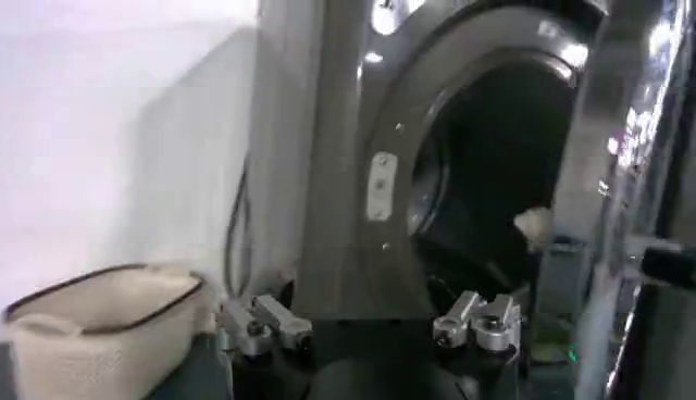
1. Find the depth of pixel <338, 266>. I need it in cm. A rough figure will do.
45 centimetres.
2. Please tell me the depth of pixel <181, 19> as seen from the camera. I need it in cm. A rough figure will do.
103 centimetres.
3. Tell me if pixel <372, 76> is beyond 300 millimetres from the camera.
Yes.
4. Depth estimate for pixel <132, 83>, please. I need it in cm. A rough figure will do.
102 centimetres.
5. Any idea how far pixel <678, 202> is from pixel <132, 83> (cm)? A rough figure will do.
140 centimetres.
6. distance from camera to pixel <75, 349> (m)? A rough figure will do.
0.70 metres.
